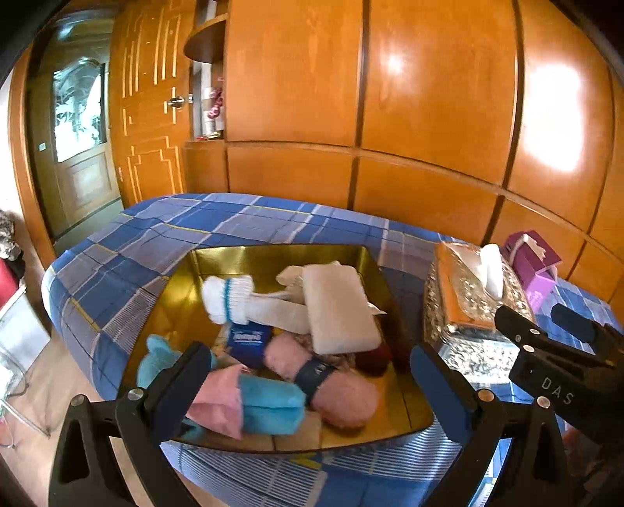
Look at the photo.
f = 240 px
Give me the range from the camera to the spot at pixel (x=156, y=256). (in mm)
Along the camera's viewing axis, the spot at pixel (x=156, y=256) is 403 mm out.
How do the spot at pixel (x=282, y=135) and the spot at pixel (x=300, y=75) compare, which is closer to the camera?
Between the spot at pixel (x=282, y=135) and the spot at pixel (x=300, y=75), the lens is nearest to the spot at pixel (x=300, y=75).
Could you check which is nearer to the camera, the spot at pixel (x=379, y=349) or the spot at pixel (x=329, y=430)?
Of the spot at pixel (x=329, y=430) and the spot at pixel (x=379, y=349), the one nearer the lens is the spot at pixel (x=329, y=430).
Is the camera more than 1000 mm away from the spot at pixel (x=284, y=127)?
No.
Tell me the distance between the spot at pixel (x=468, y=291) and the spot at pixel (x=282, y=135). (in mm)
The estimated distance from the spot at pixel (x=282, y=135) to the spot at pixel (x=468, y=291) is 554 mm.
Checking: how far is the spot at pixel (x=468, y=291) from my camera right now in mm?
The distance from the camera to the spot at pixel (x=468, y=291) is 198 mm.
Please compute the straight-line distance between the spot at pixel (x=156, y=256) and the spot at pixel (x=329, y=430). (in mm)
Taking depth into account, the spot at pixel (x=156, y=256) and the spot at pixel (x=329, y=430) are 426 mm apart.
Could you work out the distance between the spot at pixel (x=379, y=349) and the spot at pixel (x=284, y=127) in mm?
The Euclidean distance from the spot at pixel (x=379, y=349) to the spot at pixel (x=284, y=127) measures 553 mm.
